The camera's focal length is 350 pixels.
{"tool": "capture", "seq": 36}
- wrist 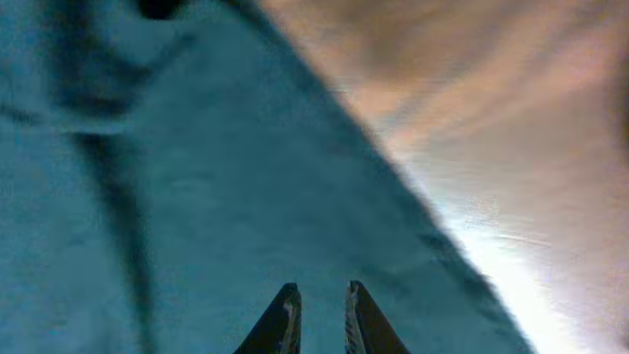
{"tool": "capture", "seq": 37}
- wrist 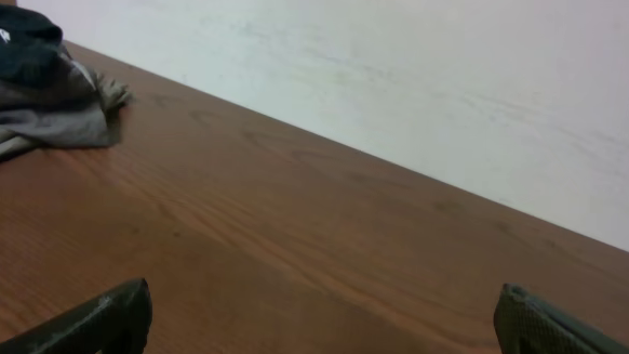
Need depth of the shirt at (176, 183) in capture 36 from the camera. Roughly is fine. 19 centimetres
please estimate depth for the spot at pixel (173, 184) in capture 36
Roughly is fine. 19 centimetres
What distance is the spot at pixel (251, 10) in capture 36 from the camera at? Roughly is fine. 15 centimetres
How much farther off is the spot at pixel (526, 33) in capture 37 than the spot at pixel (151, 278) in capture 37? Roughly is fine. 18 centimetres
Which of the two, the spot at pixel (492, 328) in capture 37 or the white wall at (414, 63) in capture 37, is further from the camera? the white wall at (414, 63) in capture 37
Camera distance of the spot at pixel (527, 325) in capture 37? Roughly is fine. 8 centimetres
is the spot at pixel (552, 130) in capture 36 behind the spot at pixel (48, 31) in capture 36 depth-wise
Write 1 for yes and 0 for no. 0
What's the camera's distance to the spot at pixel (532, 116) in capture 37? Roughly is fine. 51 centimetres
